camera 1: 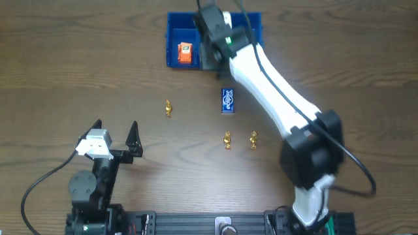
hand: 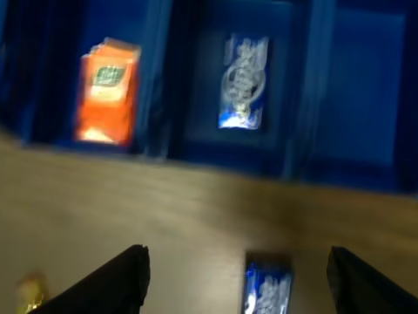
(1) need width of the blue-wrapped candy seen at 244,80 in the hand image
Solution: ~1.3 in
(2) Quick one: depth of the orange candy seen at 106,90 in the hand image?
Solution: ~7.8 in
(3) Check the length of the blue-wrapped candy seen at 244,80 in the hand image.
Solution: ~2.9 in
